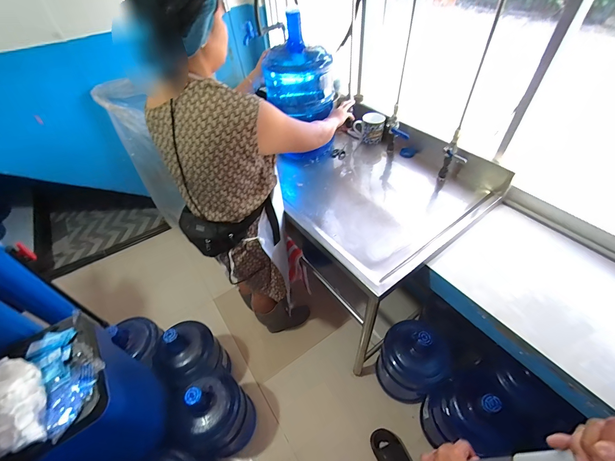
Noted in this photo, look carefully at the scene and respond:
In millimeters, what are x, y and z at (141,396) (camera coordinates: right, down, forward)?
(-561, 563, 970)

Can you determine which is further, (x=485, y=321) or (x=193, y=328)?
(x=193, y=328)

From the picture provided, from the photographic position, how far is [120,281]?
178.2 cm

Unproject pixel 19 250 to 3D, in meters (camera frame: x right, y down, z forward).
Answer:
(-1.052, 0.072, 1.046)

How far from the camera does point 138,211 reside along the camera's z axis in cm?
227.9

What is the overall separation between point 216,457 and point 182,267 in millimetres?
1032

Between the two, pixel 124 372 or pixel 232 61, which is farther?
pixel 232 61

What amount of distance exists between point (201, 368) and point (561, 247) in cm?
137.7

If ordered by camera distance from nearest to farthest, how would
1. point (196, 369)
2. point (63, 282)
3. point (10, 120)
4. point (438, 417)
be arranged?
point (438, 417) < point (196, 369) < point (10, 120) < point (63, 282)

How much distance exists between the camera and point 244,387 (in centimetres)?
144.6

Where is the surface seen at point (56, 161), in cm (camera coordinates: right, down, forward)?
(-136.2, -37.5, 155.8)

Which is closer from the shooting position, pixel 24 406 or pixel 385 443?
pixel 24 406

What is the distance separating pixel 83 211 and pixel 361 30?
2415mm

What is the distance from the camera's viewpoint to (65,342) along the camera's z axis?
78.4 centimetres

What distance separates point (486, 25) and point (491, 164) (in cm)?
40.9

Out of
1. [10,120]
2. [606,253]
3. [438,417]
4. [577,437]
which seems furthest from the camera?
[10,120]

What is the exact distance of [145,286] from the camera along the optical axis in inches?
71.77

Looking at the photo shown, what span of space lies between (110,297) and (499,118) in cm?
216.0

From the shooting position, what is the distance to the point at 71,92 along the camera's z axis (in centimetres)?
142.8

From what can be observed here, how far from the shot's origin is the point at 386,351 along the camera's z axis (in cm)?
117.6

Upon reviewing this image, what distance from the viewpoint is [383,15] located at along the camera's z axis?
111.2 cm

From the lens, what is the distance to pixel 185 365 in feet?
3.83

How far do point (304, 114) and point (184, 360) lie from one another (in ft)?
3.53
